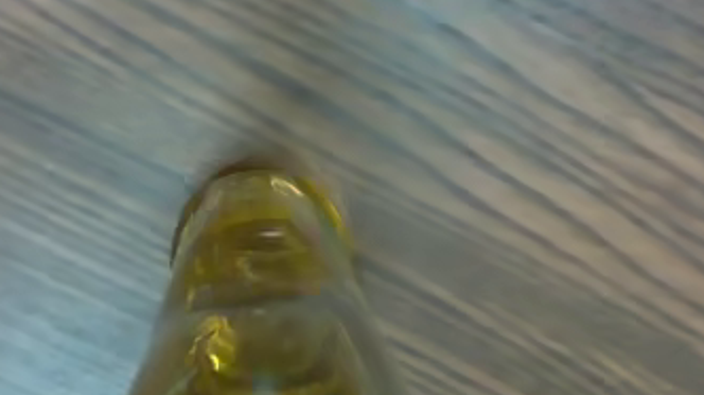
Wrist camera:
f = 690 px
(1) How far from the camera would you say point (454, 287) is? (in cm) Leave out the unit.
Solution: 19.1
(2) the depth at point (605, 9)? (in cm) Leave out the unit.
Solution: 17.9
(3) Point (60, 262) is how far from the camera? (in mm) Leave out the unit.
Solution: 180
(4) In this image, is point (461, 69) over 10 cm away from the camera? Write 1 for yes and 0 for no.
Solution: 1
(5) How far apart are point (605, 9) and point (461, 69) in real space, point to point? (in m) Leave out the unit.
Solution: 0.038
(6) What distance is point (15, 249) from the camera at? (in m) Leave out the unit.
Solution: 0.179
